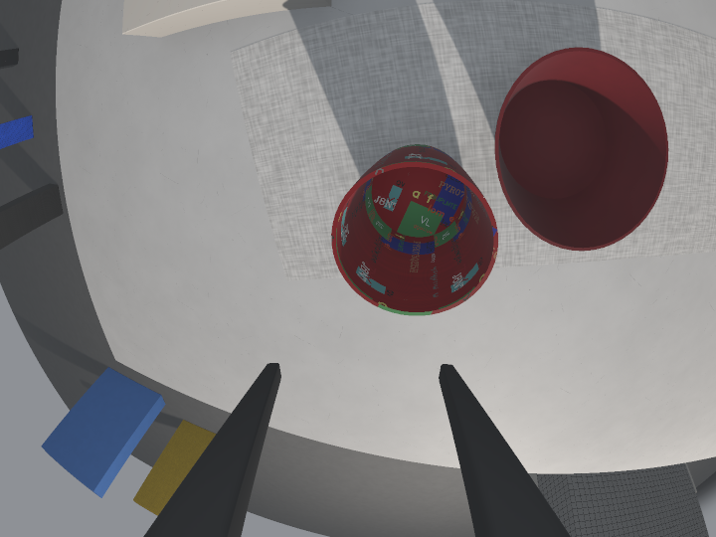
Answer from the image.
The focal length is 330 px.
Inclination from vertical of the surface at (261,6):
0°
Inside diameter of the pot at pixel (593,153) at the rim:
13 cm
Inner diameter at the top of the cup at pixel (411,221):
8 cm
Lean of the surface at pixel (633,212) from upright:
12°
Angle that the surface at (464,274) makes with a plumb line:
1°
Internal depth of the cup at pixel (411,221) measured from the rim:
10 cm
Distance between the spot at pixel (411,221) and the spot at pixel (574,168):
15 cm
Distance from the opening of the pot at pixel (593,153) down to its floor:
6 cm
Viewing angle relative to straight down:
31°
